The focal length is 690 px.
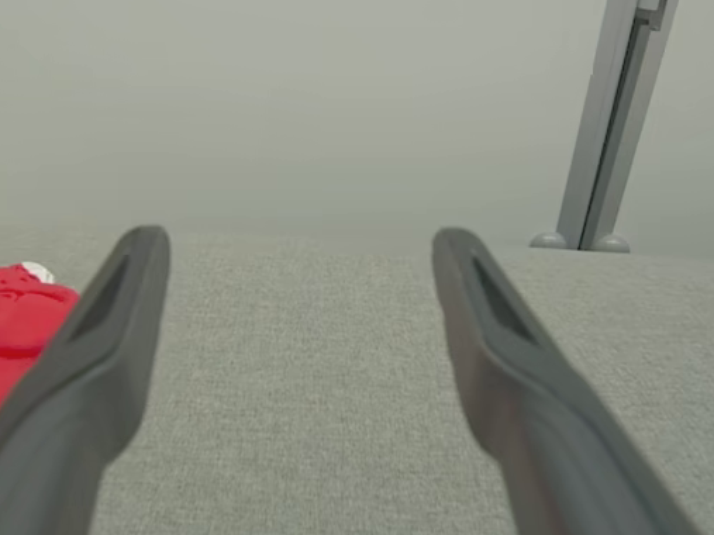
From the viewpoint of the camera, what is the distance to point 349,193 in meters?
0.758

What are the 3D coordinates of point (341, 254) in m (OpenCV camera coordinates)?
(-0.010, -0.009, 0.446)

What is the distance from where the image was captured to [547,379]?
0.078 meters

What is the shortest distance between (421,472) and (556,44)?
52.9 centimetres

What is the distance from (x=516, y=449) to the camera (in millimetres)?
76

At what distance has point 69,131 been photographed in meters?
0.720

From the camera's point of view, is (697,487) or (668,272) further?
(668,272)

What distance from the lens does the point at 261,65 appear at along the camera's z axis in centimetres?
68.6

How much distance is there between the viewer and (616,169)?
749mm

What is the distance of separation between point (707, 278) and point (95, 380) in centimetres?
45.6

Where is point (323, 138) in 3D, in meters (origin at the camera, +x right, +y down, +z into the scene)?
(-0.036, -0.138, 0.725)

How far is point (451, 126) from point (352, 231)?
0.162 metres

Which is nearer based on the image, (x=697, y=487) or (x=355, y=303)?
(x=697, y=487)

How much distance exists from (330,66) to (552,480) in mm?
658

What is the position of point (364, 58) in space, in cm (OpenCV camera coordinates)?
(0.7, -21.2, 68.2)

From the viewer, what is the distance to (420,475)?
0.279 metres

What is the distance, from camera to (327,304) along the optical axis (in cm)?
38.4

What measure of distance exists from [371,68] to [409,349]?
41.6 cm

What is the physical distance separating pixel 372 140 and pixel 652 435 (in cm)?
47.9

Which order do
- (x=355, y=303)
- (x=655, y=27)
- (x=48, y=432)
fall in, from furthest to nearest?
1. (x=655, y=27)
2. (x=355, y=303)
3. (x=48, y=432)

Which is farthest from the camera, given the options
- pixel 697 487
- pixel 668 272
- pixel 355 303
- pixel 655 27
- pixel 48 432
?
pixel 655 27

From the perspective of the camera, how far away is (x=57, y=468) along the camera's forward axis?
2.69 inches

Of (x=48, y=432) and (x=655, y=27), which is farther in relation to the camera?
(x=655, y=27)
